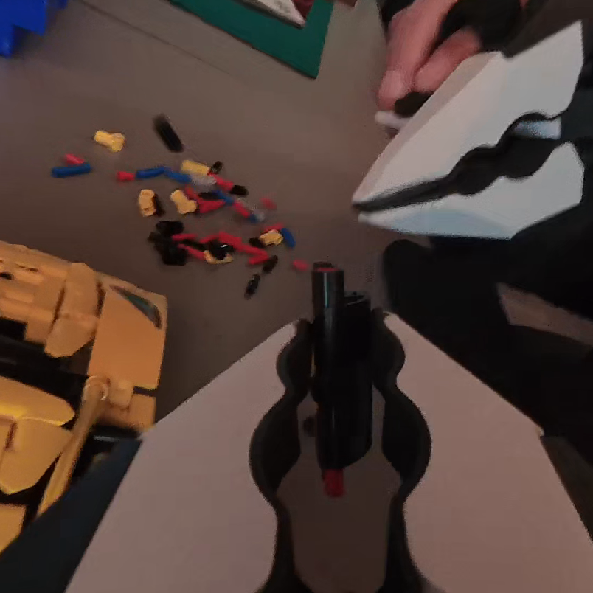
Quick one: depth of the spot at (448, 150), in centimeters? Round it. Roughly 19 centimeters from the viewpoint.
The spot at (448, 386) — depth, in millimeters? The spot at (448, 386) sits about 103 millimeters away.
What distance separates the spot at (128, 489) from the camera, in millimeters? Roughly 84 millimeters.
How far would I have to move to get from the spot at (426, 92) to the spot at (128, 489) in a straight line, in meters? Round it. The distance is about 0.19 meters.
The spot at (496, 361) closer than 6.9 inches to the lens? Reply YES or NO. NO.
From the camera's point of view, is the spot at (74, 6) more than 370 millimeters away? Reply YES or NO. YES.
